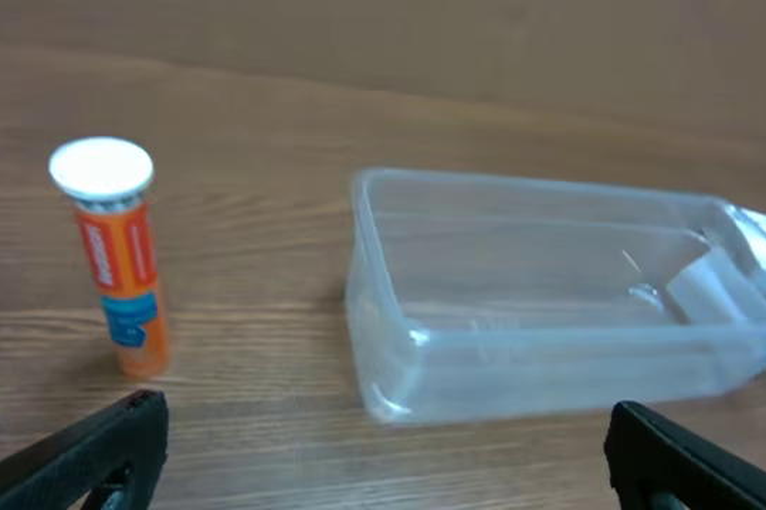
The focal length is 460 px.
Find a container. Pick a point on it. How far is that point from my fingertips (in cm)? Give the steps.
Where the fingertips would meet: pixel (382, 419), depth ≈ 9.5 cm
Container: pixel (552, 296), depth ≈ 39.1 cm
Forward = object depth - fingertip depth = 39.1 - 9.5 = 29.6 cm
Right of the fingertips ≈ 14.1 cm
Down from the fingertips ≈ 0.0 cm
Total distance = sqrt(forward^2 + right^2 + down^2) = sqrt(29.6^2 + 14.1^2 + 0.0^2) = 32.8 cm
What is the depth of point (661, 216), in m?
0.362
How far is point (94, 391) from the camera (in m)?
0.248
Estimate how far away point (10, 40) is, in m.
0.486
